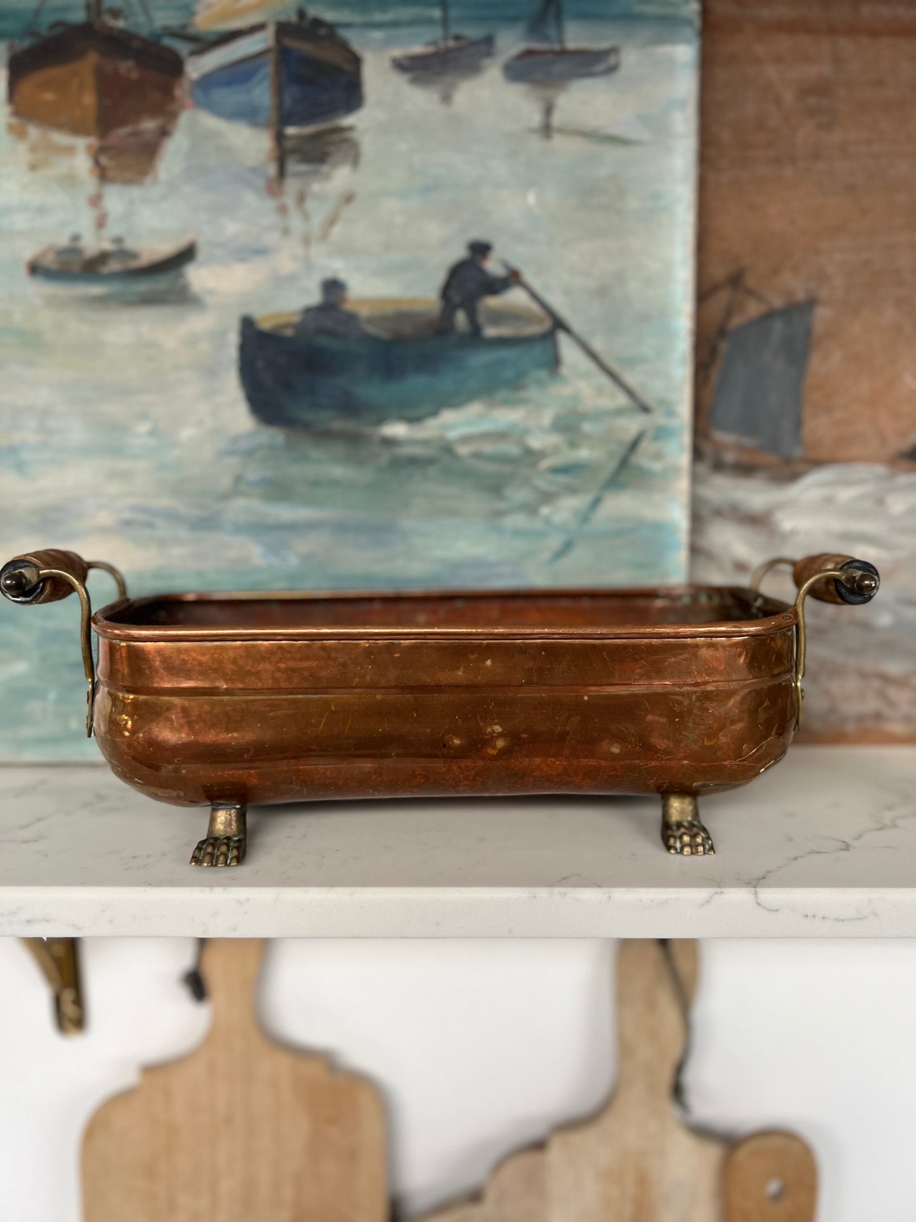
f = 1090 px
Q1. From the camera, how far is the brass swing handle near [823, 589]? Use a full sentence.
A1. Along the camera's viewing axis, the brass swing handle near [823, 589] is 50.2 cm out.

